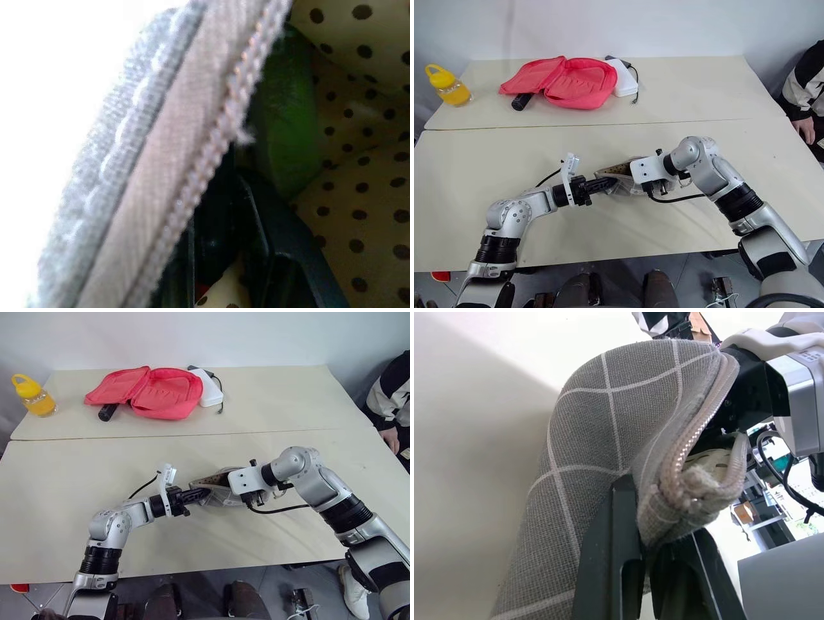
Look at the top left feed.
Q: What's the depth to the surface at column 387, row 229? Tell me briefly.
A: The depth is 7.0 cm.
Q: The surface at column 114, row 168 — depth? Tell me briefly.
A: I'd estimate 5.7 cm.
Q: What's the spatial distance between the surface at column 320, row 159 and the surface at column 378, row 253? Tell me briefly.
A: 3.6 cm or so.
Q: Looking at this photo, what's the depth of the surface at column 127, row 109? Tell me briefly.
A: Estimated at 6.0 cm.
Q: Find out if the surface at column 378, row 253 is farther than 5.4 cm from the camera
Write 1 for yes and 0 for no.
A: 1
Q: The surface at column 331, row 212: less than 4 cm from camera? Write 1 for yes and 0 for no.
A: 0
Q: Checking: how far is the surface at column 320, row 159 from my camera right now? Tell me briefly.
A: Looks like 9.4 cm.
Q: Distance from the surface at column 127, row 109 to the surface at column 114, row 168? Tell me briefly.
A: It's about 1.4 cm.
